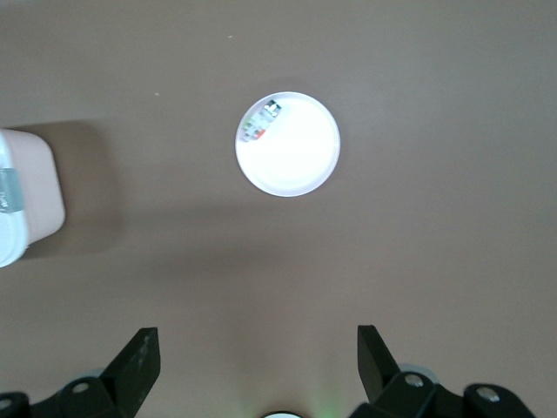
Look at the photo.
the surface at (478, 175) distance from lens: 0.613 meters
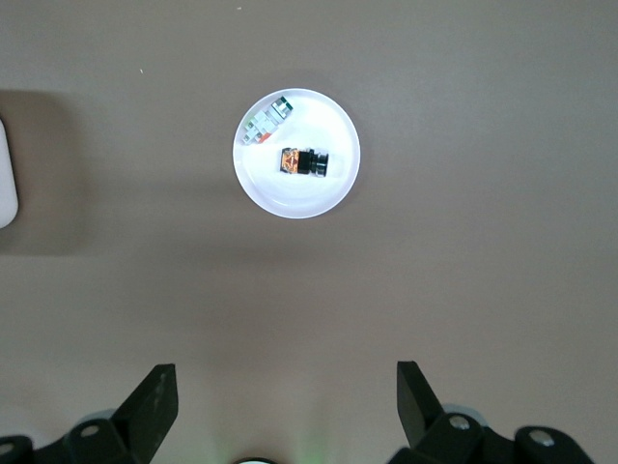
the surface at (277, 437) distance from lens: 0.681 meters
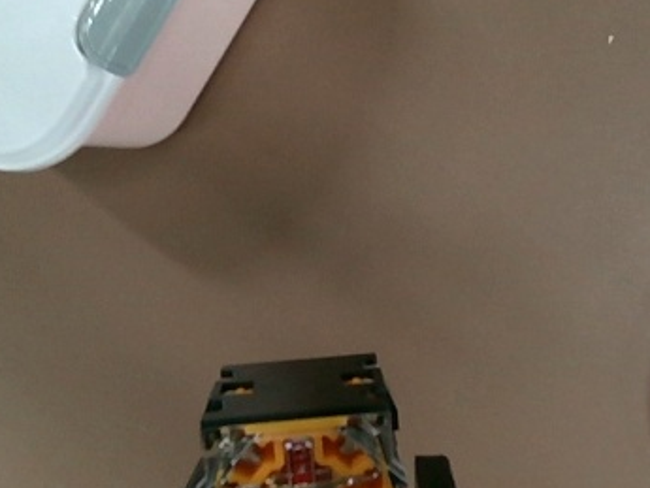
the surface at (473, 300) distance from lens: 0.470 meters
